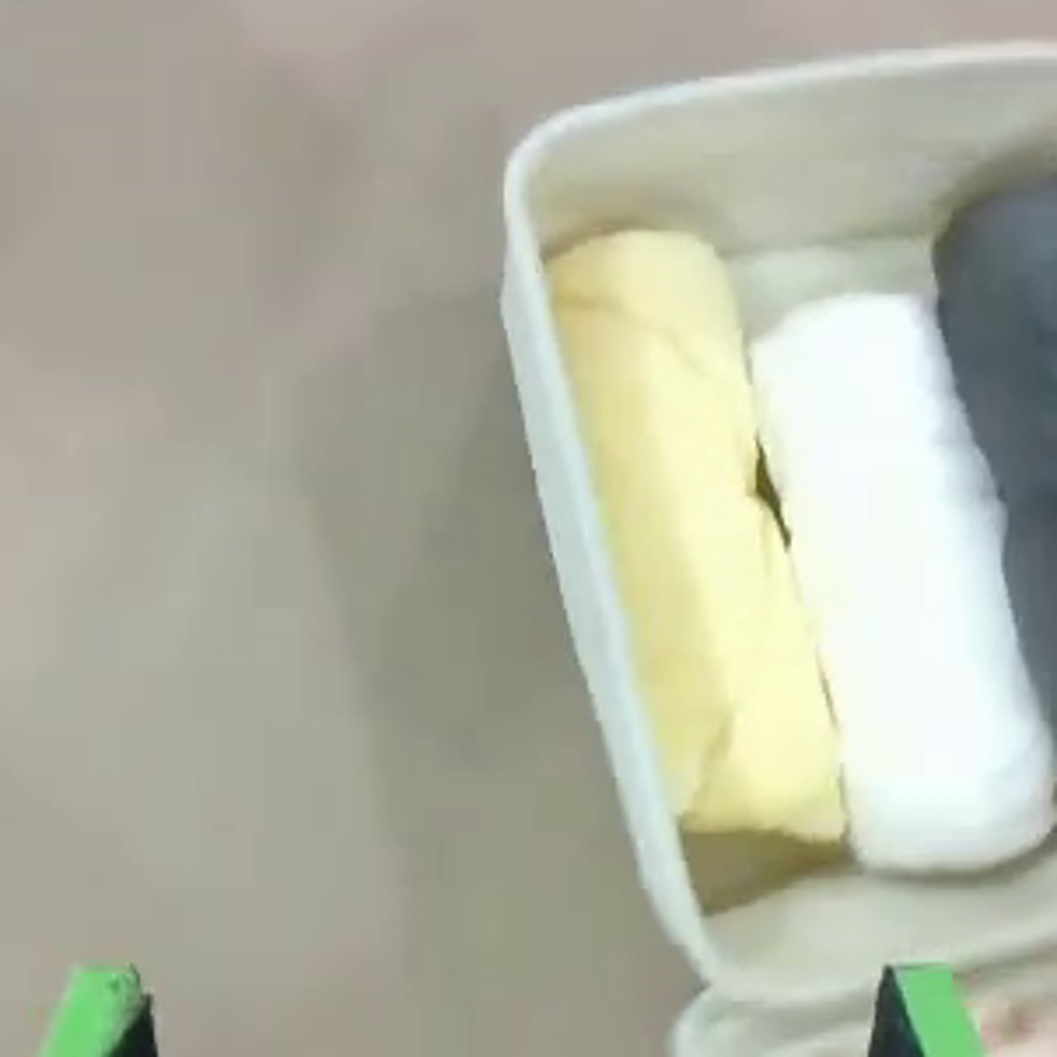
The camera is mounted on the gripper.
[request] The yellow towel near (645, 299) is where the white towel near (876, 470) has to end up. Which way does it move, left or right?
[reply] left
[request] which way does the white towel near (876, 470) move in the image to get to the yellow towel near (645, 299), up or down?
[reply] up
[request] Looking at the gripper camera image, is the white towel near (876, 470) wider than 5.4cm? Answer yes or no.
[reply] Yes.
